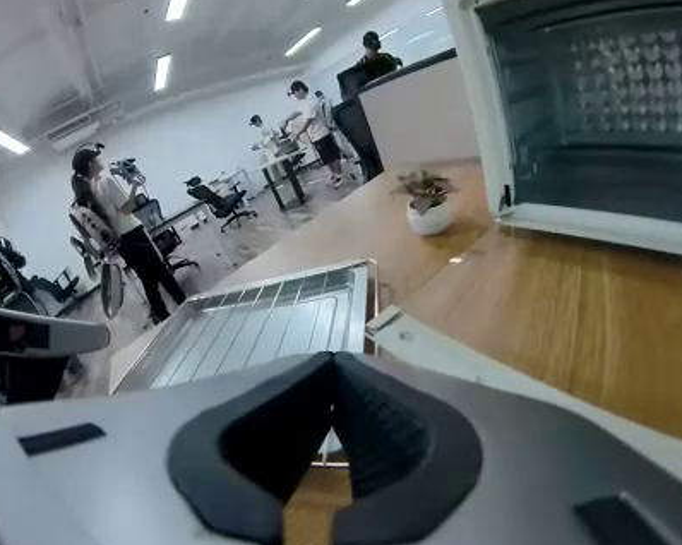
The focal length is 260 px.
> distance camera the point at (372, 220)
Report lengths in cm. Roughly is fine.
approximately 45 centimetres
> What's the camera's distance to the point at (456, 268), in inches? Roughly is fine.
approximately 10 inches
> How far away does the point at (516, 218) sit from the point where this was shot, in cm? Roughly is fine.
approximately 24 centimetres
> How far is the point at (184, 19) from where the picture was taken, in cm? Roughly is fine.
approximately 225 centimetres
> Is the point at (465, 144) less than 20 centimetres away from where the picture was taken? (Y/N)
N
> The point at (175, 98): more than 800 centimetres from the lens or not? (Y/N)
N
